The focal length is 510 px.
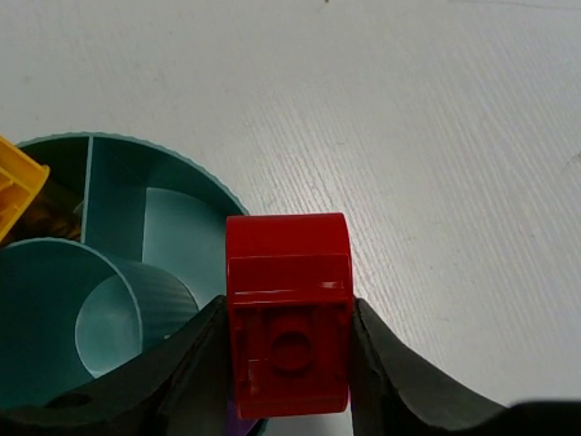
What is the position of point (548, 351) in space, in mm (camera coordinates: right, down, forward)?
(141, 73, 266)

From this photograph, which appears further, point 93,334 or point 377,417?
point 93,334

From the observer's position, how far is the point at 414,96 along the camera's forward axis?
0.970ft

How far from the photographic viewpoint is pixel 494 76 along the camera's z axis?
29.7 cm

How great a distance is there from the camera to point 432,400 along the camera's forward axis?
75mm

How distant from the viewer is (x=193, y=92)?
0.977ft

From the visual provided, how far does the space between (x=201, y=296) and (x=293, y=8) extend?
17.7 cm

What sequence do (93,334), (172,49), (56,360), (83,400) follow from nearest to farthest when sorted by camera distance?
(83,400)
(56,360)
(93,334)
(172,49)

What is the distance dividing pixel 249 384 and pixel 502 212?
0.666 ft

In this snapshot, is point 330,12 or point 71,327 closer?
point 71,327

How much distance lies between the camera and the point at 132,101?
297 millimetres

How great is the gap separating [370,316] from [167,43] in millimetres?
235

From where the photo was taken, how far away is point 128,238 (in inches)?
9.34

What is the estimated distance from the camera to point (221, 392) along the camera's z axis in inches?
4.72

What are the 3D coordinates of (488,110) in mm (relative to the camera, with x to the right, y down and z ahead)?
(115, -62, 293)

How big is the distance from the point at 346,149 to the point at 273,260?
0.563 ft

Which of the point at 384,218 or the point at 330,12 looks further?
the point at 330,12

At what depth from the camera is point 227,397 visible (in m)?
0.128

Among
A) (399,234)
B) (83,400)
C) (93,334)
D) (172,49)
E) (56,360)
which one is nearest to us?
(83,400)

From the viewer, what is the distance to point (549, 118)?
29.2 centimetres

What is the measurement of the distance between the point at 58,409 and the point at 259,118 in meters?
0.241

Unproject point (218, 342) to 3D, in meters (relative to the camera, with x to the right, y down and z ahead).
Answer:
(-0.017, 0.029, 0.117)
